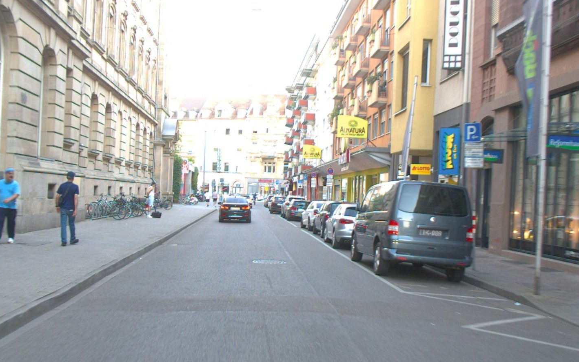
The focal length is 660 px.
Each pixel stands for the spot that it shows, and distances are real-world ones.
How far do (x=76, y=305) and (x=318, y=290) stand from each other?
3.87 m

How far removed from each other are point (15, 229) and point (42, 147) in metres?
7.60

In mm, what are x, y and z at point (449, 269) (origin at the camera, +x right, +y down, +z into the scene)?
(3459, 1823, 14448)

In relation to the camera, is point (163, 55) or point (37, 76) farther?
point (163, 55)

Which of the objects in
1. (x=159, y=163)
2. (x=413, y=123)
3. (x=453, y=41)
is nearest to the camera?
(x=453, y=41)

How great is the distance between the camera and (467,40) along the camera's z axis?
23.6 m

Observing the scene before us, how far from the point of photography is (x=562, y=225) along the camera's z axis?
16670mm

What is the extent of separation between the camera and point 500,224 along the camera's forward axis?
19.5 meters

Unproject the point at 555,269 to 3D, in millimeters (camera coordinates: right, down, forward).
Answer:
(6174, 1962, 15577)

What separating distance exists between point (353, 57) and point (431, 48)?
17.0 m

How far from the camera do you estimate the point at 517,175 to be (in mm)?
19252

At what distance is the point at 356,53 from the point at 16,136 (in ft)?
110

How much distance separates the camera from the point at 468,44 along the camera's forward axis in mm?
23586

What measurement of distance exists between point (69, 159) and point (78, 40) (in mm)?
4743

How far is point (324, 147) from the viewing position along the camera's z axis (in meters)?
66.8

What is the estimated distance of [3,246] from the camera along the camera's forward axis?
14747mm

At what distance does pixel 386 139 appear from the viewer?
37182mm

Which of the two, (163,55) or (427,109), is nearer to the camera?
(427,109)

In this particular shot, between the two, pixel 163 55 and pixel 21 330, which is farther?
pixel 163 55

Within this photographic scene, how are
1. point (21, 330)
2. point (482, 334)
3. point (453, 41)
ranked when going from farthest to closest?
point (453, 41) → point (482, 334) → point (21, 330)

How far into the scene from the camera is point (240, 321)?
812 cm

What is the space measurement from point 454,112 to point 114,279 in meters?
16.7

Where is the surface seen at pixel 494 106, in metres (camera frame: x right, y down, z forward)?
(6.48, -2.24, 21.25)
